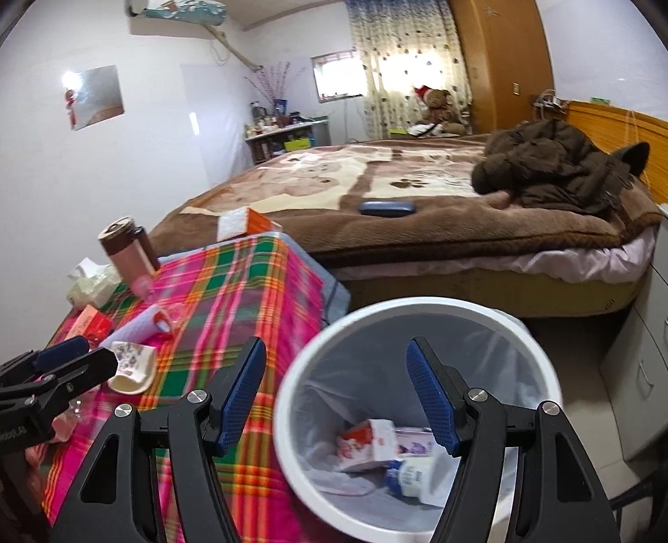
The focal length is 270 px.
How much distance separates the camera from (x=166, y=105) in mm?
1358

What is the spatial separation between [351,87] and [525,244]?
2450 mm

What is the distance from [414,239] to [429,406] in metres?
0.477

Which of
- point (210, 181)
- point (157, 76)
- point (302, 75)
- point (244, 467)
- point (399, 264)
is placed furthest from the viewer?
point (302, 75)

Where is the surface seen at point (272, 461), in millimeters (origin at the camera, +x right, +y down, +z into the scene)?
(-47, 146, 167)

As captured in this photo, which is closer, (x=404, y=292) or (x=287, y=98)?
(x=404, y=292)

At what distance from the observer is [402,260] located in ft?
1.787

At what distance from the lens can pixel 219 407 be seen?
6.9 cm

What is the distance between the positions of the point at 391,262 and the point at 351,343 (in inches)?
12.26

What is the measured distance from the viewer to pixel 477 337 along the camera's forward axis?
247 mm

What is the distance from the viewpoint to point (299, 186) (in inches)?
39.43

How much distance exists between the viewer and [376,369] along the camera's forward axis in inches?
11.45

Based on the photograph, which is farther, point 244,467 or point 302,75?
point 302,75

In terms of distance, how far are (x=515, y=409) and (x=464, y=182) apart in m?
0.923

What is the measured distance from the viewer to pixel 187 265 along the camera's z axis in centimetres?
45.8

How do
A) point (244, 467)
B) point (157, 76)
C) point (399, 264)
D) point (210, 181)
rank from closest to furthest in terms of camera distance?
point (244, 467) → point (399, 264) → point (157, 76) → point (210, 181)

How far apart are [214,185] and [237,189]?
1.082 meters

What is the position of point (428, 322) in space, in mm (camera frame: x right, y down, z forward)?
(101, 54, 273)

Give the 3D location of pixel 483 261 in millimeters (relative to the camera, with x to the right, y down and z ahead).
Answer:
(310, -21, 499)

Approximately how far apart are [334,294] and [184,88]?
6.735ft

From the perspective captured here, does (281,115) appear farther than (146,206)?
Yes

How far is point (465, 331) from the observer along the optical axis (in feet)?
0.835

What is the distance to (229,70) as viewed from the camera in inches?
74.27
